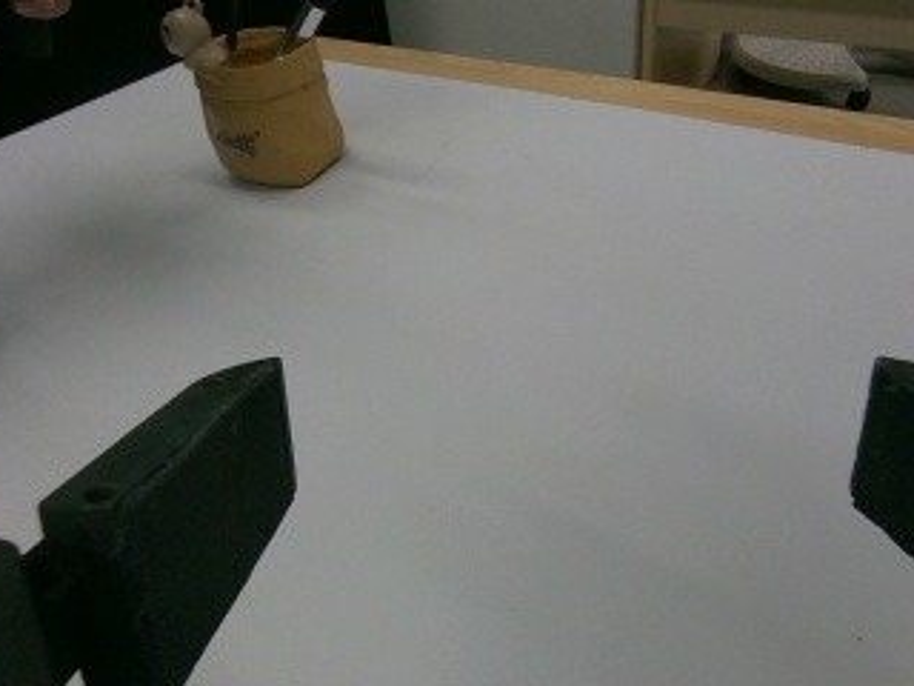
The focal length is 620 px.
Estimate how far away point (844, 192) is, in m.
0.344
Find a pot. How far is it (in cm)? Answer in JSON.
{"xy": [269, 112], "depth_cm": 36.4}
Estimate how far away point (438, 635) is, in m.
0.187
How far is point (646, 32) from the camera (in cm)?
143.7
